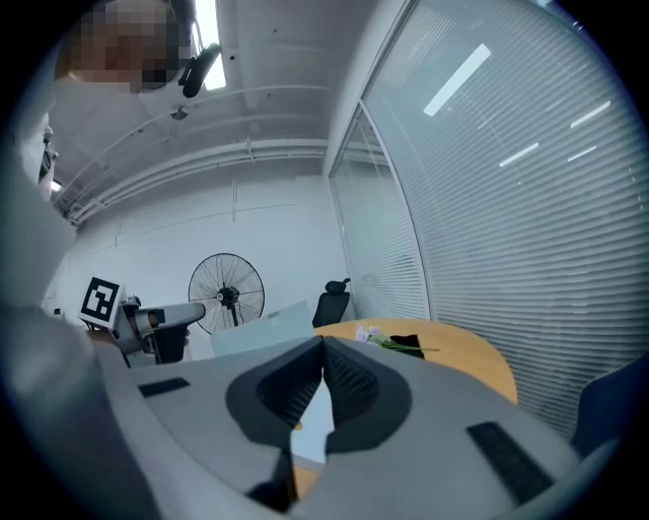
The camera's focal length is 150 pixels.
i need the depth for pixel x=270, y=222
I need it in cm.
about 193.5 cm
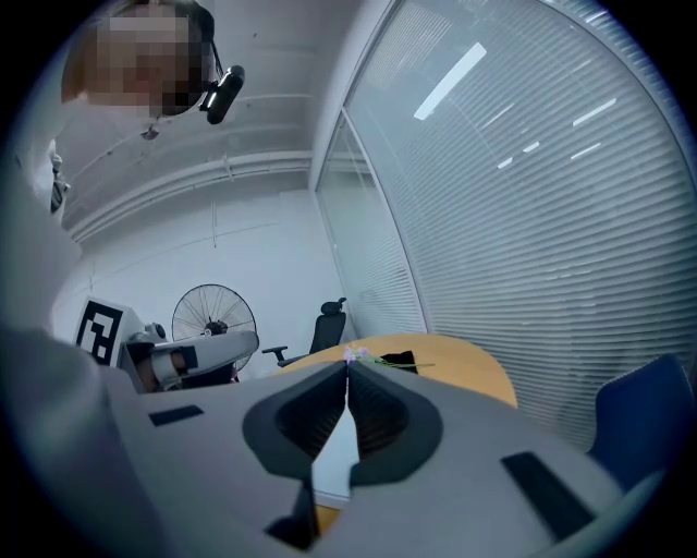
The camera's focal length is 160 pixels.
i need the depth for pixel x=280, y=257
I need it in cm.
about 184.6 cm
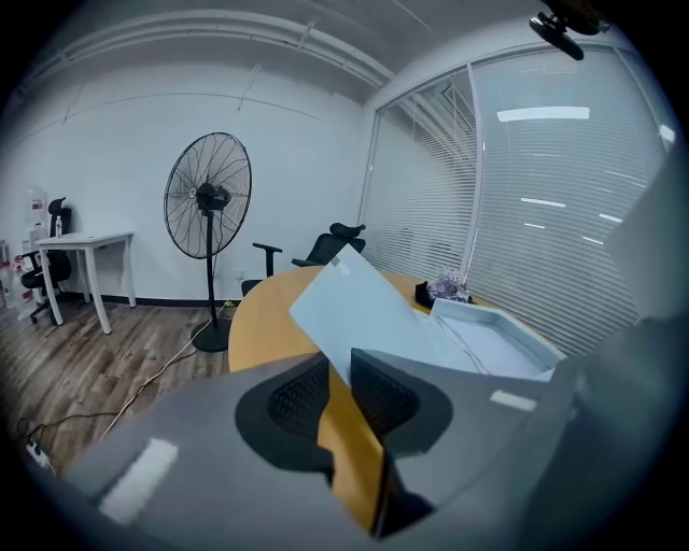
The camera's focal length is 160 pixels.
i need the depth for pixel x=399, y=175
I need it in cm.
about 117.9 cm
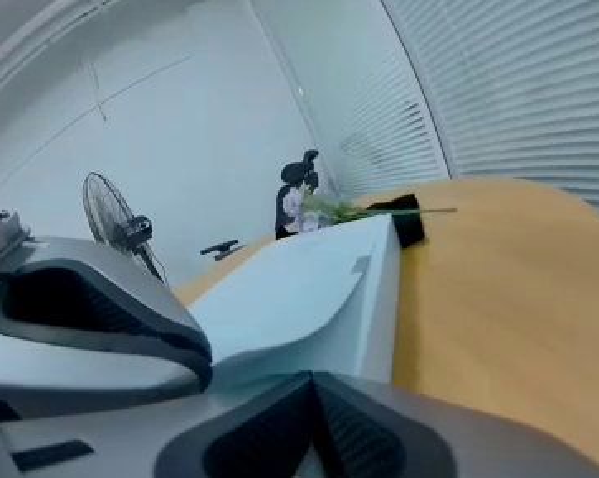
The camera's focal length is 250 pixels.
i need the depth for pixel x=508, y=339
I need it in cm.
about 13.5 cm
